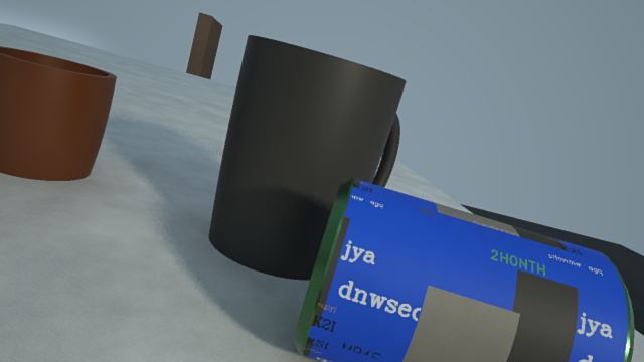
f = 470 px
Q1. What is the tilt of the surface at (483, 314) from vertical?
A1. ~21°

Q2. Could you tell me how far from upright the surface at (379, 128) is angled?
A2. ~2°

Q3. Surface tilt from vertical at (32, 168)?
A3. ~9°

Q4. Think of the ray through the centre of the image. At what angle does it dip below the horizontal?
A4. ~11°

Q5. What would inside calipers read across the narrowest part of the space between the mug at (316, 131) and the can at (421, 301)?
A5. ~2.3cm

